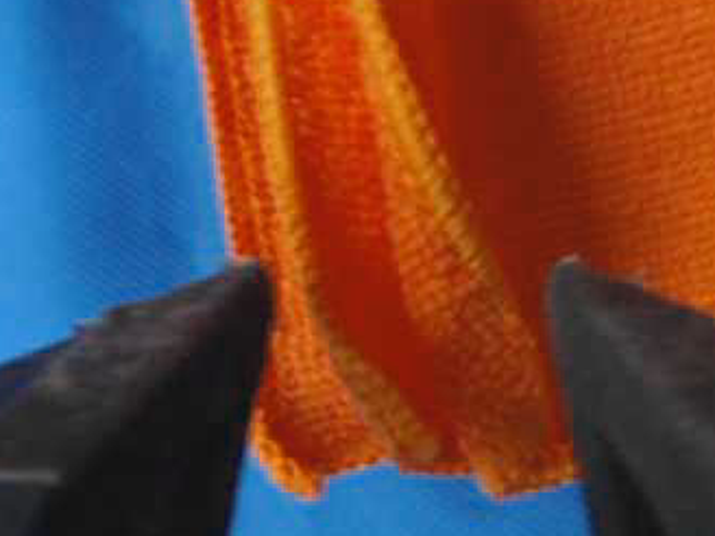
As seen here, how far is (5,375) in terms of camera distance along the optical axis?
0.110 meters

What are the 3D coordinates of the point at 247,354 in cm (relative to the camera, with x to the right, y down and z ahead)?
(-1.1, 0.8, 14.0)

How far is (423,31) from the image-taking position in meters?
0.192

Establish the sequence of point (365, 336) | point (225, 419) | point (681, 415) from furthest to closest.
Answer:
1. point (365, 336)
2. point (225, 419)
3. point (681, 415)

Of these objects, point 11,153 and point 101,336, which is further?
point 11,153

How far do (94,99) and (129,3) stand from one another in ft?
0.053

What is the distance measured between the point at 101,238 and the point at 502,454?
0.078 meters

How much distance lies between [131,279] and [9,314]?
0.068 feet

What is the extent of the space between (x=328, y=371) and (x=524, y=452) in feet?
0.094

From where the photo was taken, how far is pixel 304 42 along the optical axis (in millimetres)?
189

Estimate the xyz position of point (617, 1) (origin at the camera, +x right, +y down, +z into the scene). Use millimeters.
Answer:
(37, -38, 197)

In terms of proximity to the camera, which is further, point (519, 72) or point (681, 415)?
point (519, 72)

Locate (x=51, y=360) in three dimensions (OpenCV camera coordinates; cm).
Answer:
(-2.4, 0.7, 11.4)

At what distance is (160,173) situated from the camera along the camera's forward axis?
22.4 centimetres

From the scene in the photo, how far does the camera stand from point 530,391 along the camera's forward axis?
185 mm

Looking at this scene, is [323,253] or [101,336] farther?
[323,253]

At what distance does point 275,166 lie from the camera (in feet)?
0.608

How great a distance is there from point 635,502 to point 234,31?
0.100 m

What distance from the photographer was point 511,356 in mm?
185

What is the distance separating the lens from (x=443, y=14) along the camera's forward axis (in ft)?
0.656

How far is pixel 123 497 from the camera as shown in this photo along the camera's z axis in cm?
10.3

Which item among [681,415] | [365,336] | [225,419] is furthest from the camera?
[365,336]

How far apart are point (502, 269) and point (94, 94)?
0.251 ft
